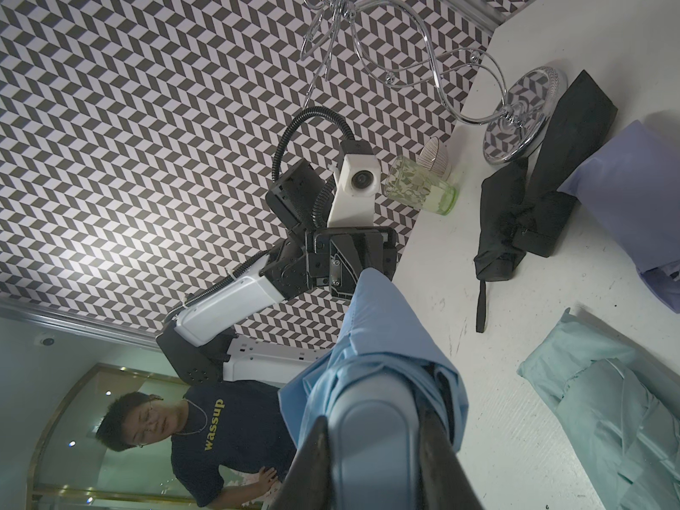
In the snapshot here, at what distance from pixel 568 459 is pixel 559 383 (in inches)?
2.39

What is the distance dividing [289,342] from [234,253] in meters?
0.30

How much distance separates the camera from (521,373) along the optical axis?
295 millimetres

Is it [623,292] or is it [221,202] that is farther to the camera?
[221,202]

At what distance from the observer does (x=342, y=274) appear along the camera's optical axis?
0.936ft

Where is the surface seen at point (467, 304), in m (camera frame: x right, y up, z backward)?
(0.200, -0.072, -0.431)

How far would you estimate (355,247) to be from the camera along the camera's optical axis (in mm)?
287

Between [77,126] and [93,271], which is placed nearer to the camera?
[77,126]

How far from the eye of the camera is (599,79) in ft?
1.11

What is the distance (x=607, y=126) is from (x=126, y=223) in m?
0.90

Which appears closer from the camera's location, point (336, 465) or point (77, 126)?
point (336, 465)

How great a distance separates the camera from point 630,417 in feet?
0.61

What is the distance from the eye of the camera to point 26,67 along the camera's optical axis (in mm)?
594

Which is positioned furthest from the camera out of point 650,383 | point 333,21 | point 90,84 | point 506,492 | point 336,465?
point 90,84

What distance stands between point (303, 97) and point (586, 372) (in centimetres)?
67.5

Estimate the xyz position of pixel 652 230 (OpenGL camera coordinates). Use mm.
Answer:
(242, 18, -209)

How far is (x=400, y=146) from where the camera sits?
0.73 metres

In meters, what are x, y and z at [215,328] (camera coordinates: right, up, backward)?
(-0.185, -0.104, -0.433)

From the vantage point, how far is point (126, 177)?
67.4cm

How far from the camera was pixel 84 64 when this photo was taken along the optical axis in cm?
60.1

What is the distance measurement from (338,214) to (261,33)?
1.759ft

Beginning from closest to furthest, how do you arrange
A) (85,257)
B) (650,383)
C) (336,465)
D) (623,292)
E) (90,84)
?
(336,465) < (650,383) < (623,292) < (90,84) < (85,257)

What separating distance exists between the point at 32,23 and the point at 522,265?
93.0 centimetres
